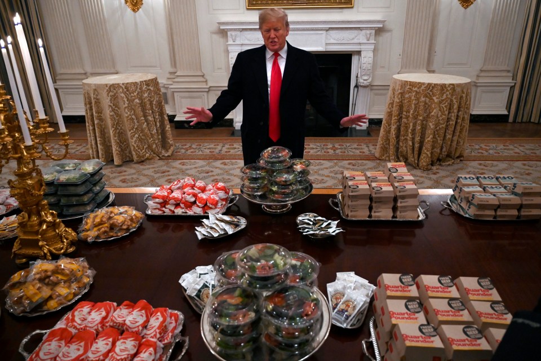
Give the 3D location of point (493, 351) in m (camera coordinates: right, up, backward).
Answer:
(0.46, -0.35, -0.74)

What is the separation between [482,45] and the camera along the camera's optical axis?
5297 millimetres

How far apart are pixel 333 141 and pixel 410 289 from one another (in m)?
4.09

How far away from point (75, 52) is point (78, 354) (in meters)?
5.92

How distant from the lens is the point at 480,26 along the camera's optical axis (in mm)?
5203

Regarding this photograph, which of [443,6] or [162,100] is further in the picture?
[443,6]

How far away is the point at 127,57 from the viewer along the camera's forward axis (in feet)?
18.5

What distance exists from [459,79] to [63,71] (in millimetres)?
5655

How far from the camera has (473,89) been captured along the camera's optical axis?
5473 mm

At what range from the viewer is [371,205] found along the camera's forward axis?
148 centimetres

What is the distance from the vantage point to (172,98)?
5.72m

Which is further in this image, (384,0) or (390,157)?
(384,0)

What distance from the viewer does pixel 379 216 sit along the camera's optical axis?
1466 millimetres

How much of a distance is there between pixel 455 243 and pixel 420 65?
459 cm

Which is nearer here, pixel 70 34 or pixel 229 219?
pixel 229 219

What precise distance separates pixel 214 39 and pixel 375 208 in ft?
15.2

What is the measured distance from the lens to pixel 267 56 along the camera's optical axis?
2.14 meters

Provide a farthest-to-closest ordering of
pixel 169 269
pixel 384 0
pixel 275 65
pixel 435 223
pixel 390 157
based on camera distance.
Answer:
pixel 384 0, pixel 390 157, pixel 275 65, pixel 435 223, pixel 169 269

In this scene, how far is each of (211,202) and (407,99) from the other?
2.91 metres

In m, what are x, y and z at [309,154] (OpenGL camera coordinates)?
(0.47, 0.31, -4.32)

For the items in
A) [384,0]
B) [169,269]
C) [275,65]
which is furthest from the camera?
[384,0]

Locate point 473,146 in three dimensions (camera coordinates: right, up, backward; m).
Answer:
(2.53, 0.43, -4.50)

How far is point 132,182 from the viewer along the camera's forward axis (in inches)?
142
